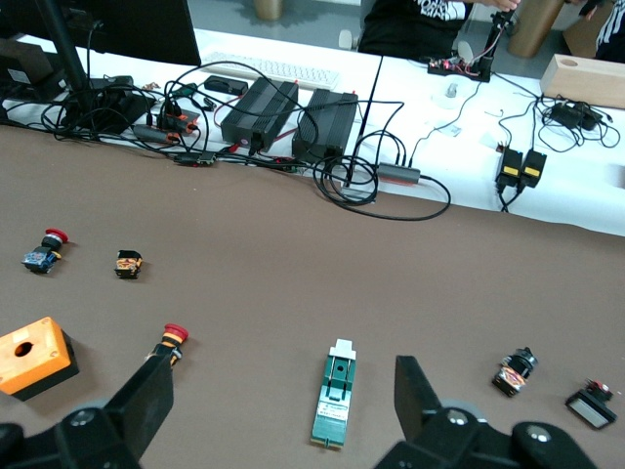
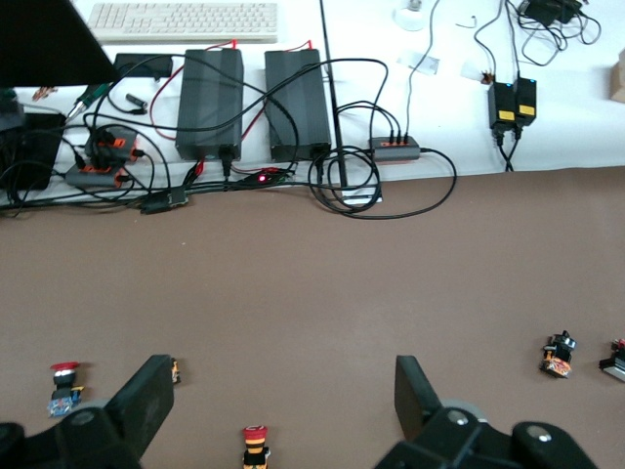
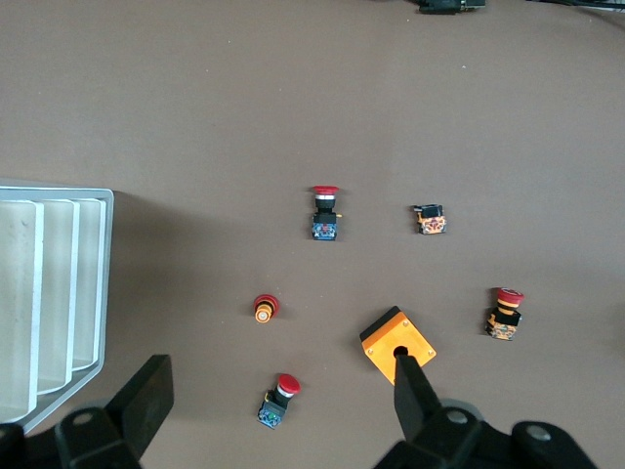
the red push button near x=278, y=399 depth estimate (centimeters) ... 58.7
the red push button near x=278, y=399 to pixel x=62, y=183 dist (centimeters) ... 46.4
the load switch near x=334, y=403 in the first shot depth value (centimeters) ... 51.4
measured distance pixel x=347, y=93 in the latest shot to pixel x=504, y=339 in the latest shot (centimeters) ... 45.8
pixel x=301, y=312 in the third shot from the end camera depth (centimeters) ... 64.1
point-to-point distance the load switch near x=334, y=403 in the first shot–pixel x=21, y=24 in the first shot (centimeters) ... 110.8
